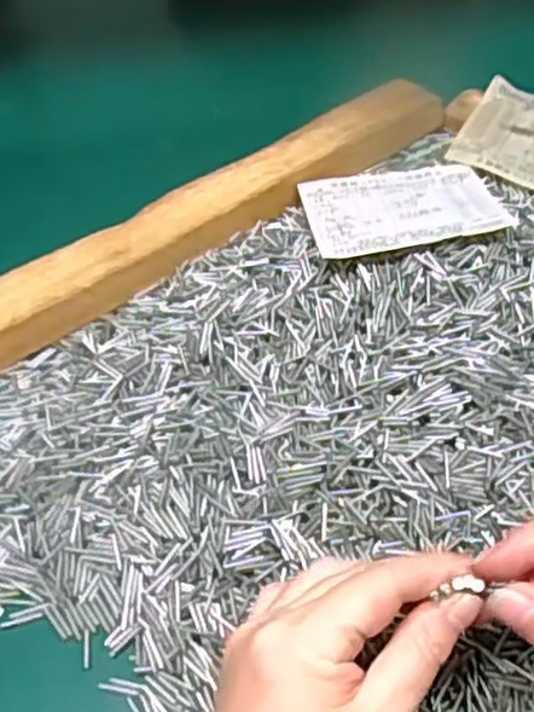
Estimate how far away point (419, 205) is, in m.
0.47
